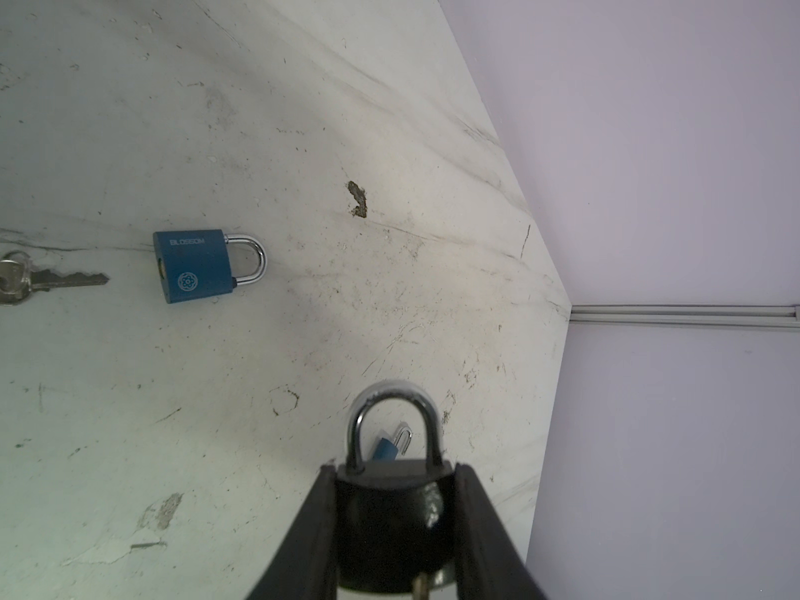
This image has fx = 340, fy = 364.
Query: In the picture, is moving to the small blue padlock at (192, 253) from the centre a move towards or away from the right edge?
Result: away from
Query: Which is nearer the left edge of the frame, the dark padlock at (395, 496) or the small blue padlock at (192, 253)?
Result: the small blue padlock
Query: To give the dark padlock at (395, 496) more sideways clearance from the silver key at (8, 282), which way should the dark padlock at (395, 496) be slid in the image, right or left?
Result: right
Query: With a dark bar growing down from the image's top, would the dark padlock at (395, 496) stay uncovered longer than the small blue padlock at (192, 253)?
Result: yes
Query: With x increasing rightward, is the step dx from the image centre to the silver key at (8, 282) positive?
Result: no
